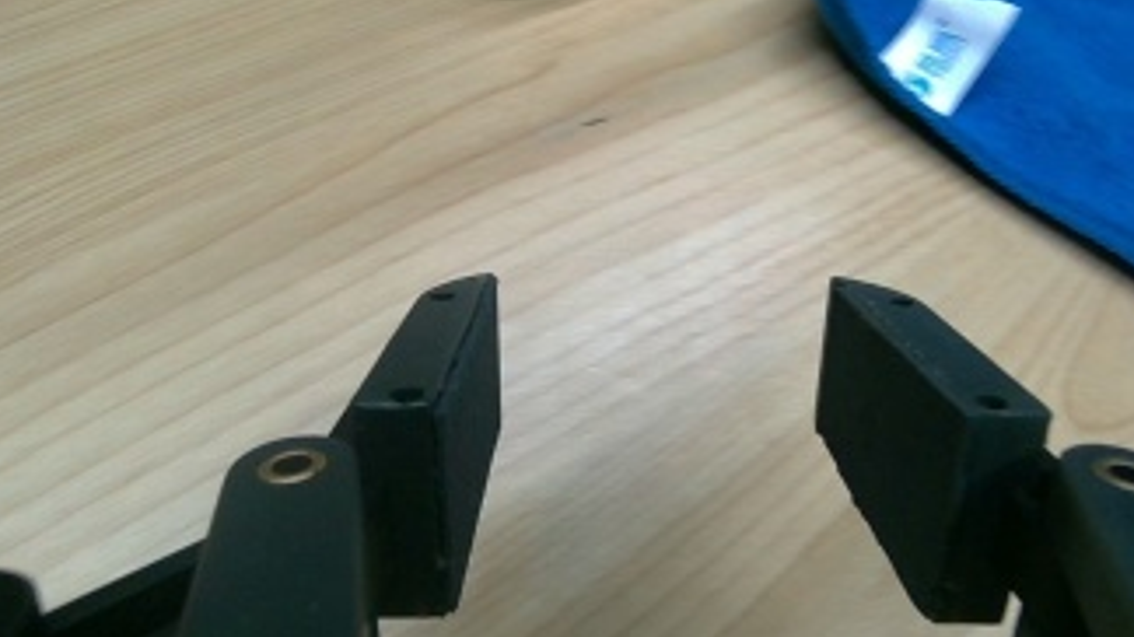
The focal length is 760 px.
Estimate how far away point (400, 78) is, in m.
0.176
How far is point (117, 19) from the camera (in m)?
0.180
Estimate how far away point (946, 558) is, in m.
0.073
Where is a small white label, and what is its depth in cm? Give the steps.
Pixel: (939, 50)
Edges: (914, 18), (984, 65)
Apparent size = √((984 − 914)² + (65 − 18)²) = 84 px
Actual size ≈ 2.0 cm
Depth = focal length × actual size ÷ apparent size = 760 × 2.0 ÷ 84 = 18.1 cm
